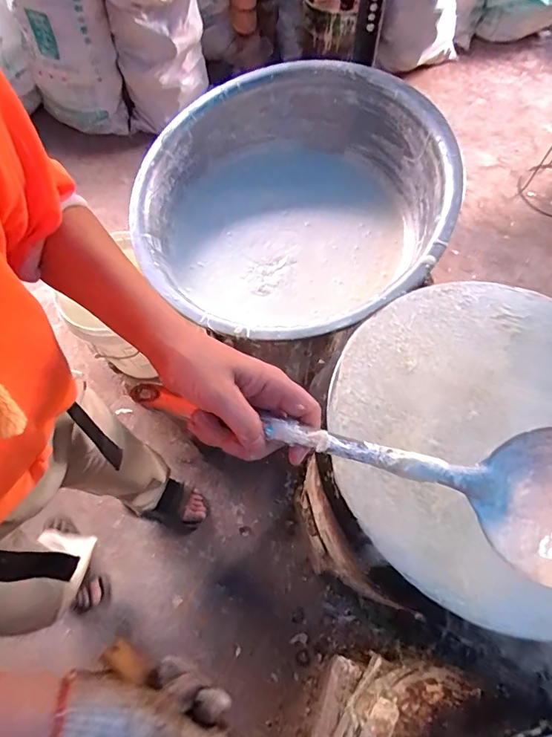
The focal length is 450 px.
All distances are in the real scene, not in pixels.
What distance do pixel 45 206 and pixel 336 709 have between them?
98.2 cm

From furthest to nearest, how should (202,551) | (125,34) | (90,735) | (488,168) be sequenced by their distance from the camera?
1. (488,168)
2. (125,34)
3. (202,551)
4. (90,735)

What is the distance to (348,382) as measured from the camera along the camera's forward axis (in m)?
0.491

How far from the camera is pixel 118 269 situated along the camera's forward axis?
354 mm

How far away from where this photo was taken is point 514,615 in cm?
39.4

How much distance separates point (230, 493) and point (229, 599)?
264mm

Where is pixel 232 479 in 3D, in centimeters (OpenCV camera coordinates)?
(-12.4, 31.6, 127.4)

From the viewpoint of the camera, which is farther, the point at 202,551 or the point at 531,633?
the point at 202,551

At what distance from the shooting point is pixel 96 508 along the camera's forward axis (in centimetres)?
122.2

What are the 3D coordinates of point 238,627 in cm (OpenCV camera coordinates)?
(-9.3, 64.5, 111.6)

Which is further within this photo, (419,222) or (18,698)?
(419,222)

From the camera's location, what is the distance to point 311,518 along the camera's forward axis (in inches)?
29.77

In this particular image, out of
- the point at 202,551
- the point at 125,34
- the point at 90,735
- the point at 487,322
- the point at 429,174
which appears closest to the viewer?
the point at 90,735

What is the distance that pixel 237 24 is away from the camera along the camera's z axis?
1871mm

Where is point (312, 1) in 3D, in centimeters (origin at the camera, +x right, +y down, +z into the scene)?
(14.8, -147.6, 180.3)

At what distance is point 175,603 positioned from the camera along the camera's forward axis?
114.0cm

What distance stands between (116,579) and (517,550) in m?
1.130

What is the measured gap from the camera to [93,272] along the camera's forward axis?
358 mm

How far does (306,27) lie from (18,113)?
2093mm

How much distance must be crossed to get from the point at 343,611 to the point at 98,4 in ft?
6.701

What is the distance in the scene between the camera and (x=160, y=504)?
1.197m

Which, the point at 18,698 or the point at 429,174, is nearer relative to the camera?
the point at 18,698

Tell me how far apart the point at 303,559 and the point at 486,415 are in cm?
86.0
